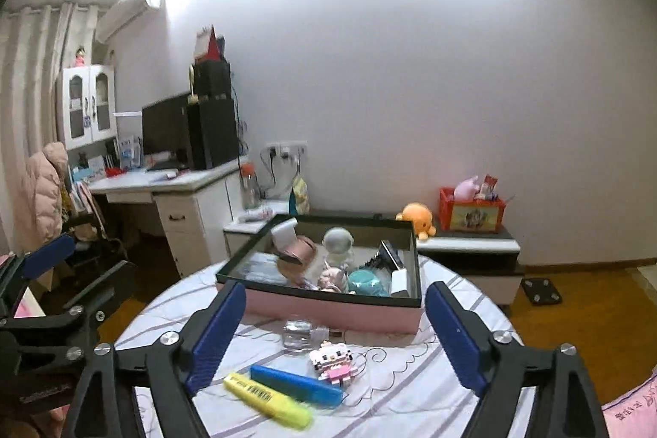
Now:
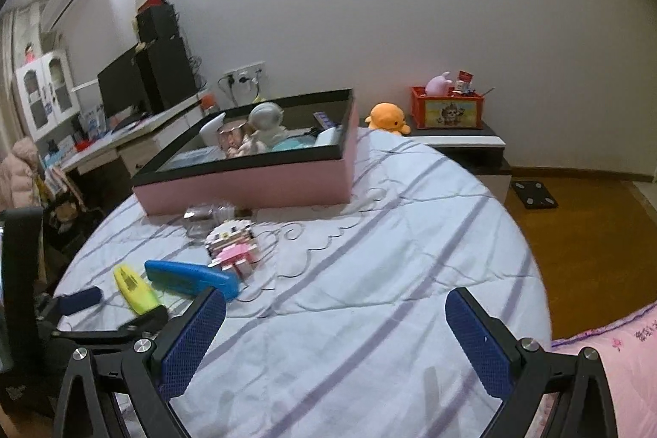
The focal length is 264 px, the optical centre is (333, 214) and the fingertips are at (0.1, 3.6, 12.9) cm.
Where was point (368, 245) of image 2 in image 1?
[434, 370]
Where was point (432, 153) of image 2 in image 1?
[473, 291]
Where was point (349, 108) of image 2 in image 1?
[413, 244]
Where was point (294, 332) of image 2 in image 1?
[390, 427]
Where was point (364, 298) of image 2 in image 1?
[433, 405]
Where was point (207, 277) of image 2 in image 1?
[321, 389]
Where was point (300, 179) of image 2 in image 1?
[386, 317]
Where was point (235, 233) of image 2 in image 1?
[340, 357]
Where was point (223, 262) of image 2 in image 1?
[332, 378]
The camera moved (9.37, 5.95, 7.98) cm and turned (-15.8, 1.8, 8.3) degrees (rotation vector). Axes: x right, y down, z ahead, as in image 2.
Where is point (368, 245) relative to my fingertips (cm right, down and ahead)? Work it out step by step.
Match in image 1: (434, 370)
Lens distortion: too large to triangulate
Depth by eye ≈ 19.6 cm
Right of the camera = (x - centre x) × depth / focal length = (368 - 333) × 19.6 / 264 = 2.6 cm
Down from the camera = (y - centre y) × depth / focal length = (245 - 214) × 19.6 / 264 = 2.3 cm
Offset = (right, down, depth) - fingertips = (2.6, 2.3, 19.6) - (0.1, 3.6, 12.9) = (2.5, -1.3, 6.7) cm
Would the fingertips close on that exact spot? no
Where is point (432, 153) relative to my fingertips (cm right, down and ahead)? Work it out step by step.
Match in image 1: (473, 291)
Lens distortion: too large to triangulate
Depth by eye ≈ 29.4 cm
Right of the camera ≈ 11.8 cm
Down from the camera ≈ -7.3 cm
Offset = (right, down, depth) - fingertips = (11.8, -7.3, 29.4) - (0.1, 3.6, 12.9) = (11.7, -10.9, 16.5) cm
Would the fingertips close on that exact spot? no
